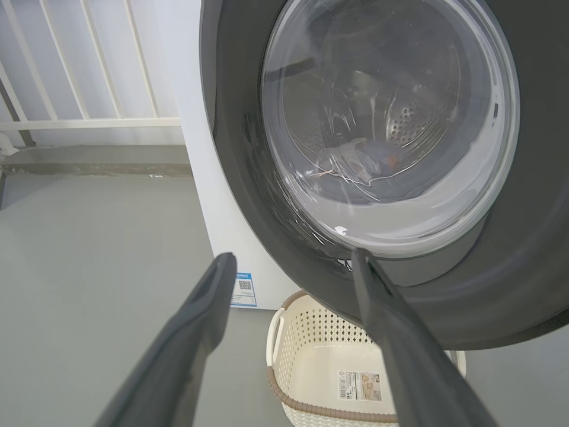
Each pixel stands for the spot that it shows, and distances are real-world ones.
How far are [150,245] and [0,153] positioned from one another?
3.000 feet

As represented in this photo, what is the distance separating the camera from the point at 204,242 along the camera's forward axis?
858mm

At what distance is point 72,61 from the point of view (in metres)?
0.995

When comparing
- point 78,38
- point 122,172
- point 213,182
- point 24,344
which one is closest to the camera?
point 213,182

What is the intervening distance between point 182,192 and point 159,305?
0.509 m

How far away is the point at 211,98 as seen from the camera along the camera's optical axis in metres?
0.369

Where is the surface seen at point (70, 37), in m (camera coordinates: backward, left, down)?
(-0.947, 0.718, -0.588)

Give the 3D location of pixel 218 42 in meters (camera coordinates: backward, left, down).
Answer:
(-0.330, 0.077, -0.198)

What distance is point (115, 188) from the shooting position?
46.15 inches

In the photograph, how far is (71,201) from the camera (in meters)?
1.112

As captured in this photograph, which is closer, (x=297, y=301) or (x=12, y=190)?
(x=297, y=301)

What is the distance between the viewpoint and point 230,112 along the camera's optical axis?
14.84 inches

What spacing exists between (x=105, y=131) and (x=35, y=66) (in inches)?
12.00

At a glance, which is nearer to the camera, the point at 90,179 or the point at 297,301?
the point at 297,301

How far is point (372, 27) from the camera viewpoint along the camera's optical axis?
0.330 meters

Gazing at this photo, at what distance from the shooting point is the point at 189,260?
2.668 feet

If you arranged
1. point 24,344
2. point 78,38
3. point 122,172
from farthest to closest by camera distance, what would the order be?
point 122,172 → point 78,38 → point 24,344

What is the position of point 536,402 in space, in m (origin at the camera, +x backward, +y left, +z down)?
(-0.441, -0.419, 0.316)

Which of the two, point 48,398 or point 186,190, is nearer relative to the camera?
point 48,398

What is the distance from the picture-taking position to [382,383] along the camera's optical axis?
502 millimetres

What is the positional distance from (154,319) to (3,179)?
1106 millimetres

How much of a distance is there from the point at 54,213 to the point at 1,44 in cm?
63.4

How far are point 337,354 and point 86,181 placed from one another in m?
1.230
